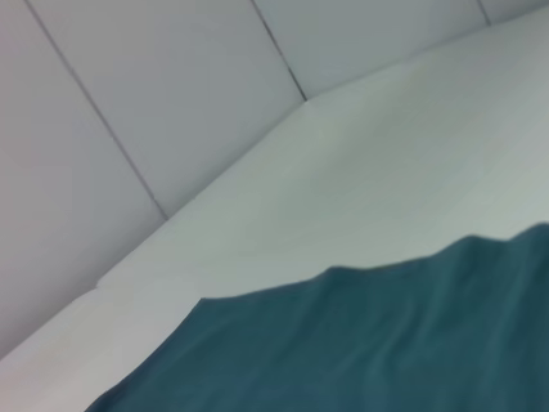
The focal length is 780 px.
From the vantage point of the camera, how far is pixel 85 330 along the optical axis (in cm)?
95.2

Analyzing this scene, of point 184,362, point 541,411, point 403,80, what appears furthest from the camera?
point 403,80

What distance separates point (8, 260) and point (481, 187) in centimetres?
68.7

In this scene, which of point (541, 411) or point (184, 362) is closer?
point (541, 411)

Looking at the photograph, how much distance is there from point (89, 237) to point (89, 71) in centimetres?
24.9

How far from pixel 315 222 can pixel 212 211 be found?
328 mm

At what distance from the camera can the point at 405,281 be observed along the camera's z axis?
0.554m

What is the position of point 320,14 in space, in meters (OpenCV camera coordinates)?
(0.082, -0.337, 1.371)

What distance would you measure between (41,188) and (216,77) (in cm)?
37.3

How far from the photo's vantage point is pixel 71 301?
113.2 centimetres

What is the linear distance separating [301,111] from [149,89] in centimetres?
30.5

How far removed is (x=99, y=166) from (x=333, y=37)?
47.9 centimetres

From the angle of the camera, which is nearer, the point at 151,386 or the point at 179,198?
the point at 151,386

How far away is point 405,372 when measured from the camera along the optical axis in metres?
0.447

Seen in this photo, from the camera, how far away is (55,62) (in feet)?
3.807

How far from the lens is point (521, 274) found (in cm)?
48.5

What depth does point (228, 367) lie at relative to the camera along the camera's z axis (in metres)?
0.585

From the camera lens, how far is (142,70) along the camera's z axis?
1252 millimetres

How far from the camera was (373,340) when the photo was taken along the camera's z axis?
501 mm

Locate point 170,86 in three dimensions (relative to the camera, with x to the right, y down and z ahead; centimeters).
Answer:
(-16.9, -19.4, 128.4)

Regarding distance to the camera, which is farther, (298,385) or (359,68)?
(359,68)

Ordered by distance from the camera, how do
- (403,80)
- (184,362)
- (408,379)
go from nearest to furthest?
(408,379)
(184,362)
(403,80)

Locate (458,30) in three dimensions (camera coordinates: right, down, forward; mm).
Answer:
(300, -287, 1258)
